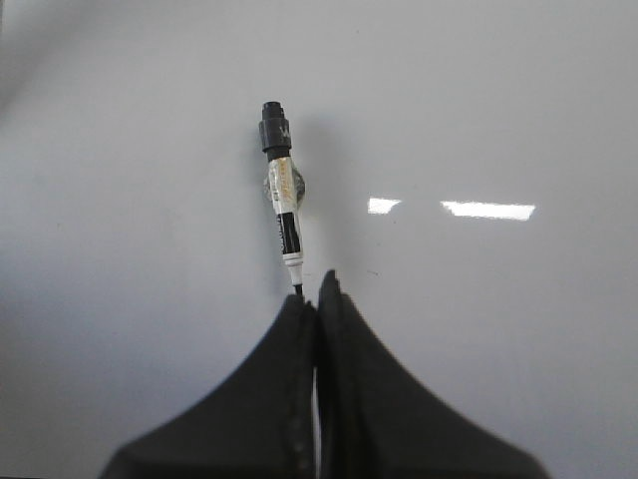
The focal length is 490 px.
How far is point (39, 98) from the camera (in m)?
0.373
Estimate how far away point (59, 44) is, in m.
0.376
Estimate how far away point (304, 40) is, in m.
0.372
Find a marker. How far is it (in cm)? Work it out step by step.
Position in the image: (273, 125)
Endpoints: (271, 101), (294, 288)
Span in the image = √((294 − 271)² + (288 − 101)²) = 188 px
Actual span ≈ 13.1 cm
Distance = focal length × actual span ÷ span in the image = 490 × 13.1 ÷ 188 = 34.1 cm
